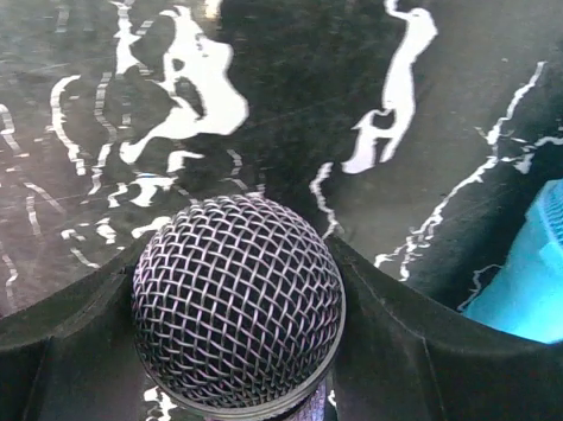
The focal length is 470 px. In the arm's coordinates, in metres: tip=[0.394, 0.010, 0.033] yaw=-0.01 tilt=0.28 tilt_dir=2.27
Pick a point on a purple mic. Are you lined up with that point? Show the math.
Purple mic: at (238, 305)
Going straight down, the gripper lands at: (240, 244)
Error right in the image ≈ 0.009 m
Error up in the image ≈ 0.028 m (as if seen from straight overhead; perspective puts the point's pixel below the landing spot)
Image right, in the arm's axes = (cos(yaw), sin(yaw)) = (cos(-0.01), sin(-0.01)) = (1.000, -0.010)
Image up, in the arm's axes = (-sin(yaw), cos(yaw)) = (0.010, 1.000)
Move = error right × image right + error up × image up = 0.009 × (1.000, -0.010) + 0.028 × (0.010, 1.000) = (0.009, 0.028) m
Goal = tip + move = (0.394, 0.010) + (0.009, 0.028) = (0.403, 0.038) m
Distance to move = √(0.009² + 0.028²) = 0.029 m
Lined up (within 0.02 m)? 0.029 ≥ 0.02, so no
